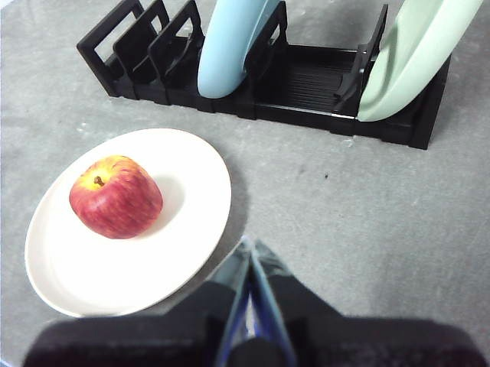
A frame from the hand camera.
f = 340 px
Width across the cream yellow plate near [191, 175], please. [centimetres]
20 cm

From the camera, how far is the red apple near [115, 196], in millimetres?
281 mm

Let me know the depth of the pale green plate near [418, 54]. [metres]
0.22 m

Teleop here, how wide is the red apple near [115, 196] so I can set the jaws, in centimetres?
7 cm

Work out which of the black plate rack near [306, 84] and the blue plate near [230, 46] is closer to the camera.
The blue plate

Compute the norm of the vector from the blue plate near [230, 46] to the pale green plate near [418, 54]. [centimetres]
14 cm

